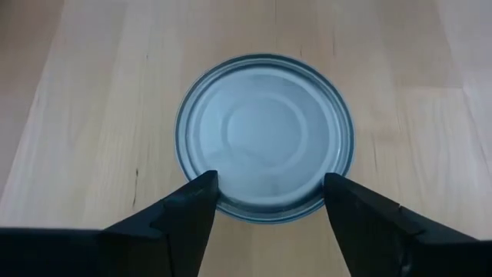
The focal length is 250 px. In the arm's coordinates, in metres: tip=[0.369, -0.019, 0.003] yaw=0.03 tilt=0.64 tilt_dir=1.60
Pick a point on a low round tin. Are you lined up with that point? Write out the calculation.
Low round tin: pixel (264, 135)
Where the gripper would land, going straight down: (271, 184)
Error right in the picture ≈ -0.003 m
Error up in the picture ≈ 0.022 m
Picture right, in the arm's axes = (cos(yaw), sin(yaw)) = (cos(0.03), sin(0.03)) = (1.000, 0.030)
Picture up, in the arm's axes = (-sin(yaw), cos(yaw)) = (-0.030, 1.000)
Move = error right * picture right + error up * picture up = -0.003 * (1.000, 0.030) + 0.022 * (-0.030, 1.000) = (-0.004, 0.022) m
Target = tip + move = (0.369, -0.019) + (-0.004, 0.022) = (0.365, 0.003) m
Length of the move = sqrt((-0.004)^2 + 0.022^2) = 0.022 m
Lined up (within 0.02 m)? 0.022 >= 0.02, so no
